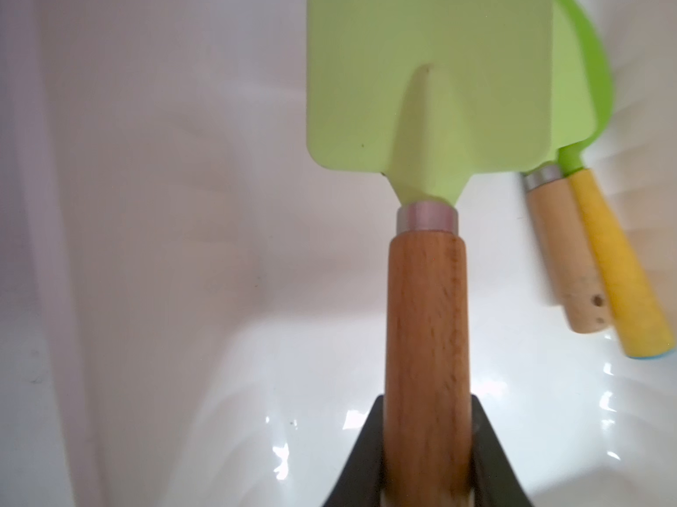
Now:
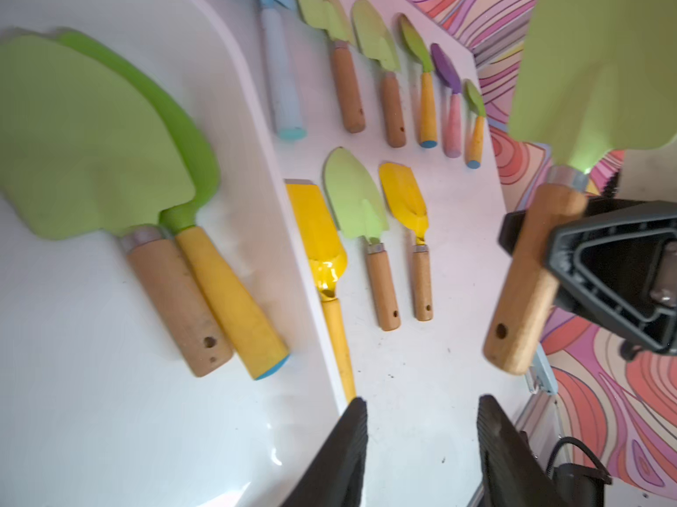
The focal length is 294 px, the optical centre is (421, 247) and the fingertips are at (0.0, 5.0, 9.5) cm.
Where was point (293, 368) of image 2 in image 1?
[671, 360]
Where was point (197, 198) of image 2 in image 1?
[594, 135]
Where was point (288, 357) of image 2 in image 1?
out of view
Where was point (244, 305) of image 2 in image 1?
[634, 268]
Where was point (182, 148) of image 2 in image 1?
[589, 75]
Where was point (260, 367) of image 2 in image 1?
[648, 347]
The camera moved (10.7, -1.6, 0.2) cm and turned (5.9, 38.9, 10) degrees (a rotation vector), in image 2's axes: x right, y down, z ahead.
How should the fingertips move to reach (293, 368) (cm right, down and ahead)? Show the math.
Match in image 1: (671, 360)
Lens distortion: small
With the camera's turn undone = (671, 360) rotated by (-5.9, -38.9, -10) degrees = (446, 342)
Shift in x = 446 - 293 = 153 px
Pixels from centre = 446 - 421 = 25 px
Depth = (focal length * move right - pixels from centre * move ahead) / shift = (294 * 10.7 - 25 * 0.2) / 153 = (3145.8 - 5) / 153 = 3140.8 / 153 = 20.5 cm
Right of the camera ~ -9.0 cm
Down from the camera ~ 7.9 cm
From the fingertips = (right, down, depth) - fingertips = (-9.0, 7.9, 20.5) - (0.0, 5.0, 9.5) = (-9.0, 2.9, 11.0) cm
Between the fingers? no
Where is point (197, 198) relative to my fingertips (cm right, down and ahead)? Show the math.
Match in image 1: (594, 135)
Lens distortion: small
With the camera's turn undone = (594, 135) rotated by (-5.9, -38.9, -10) degrees = (360, 172)
Shift in x = 360 - 197 = 163 px
Pixels from centre = 360 - 421 = -61 px
Depth = (focal length * move right - pixels from centre * move ahead) / shift = (294 * 10.7 - (-61) * 0.2) / 163 = (3145.8 - (-12.2)) / 163 = 3158 / 163 = 19.4 cm
Right of the camera ~ -14.8 cm
Down from the camera ~ -3.0 cm
From the fingertips = (right, down, depth) - fingertips = (-14.8, -3.0, 19.4) - (0.0, 5.0, 9.5) = (-14.8, -8.0, 9.9) cm
Between the fingers? no
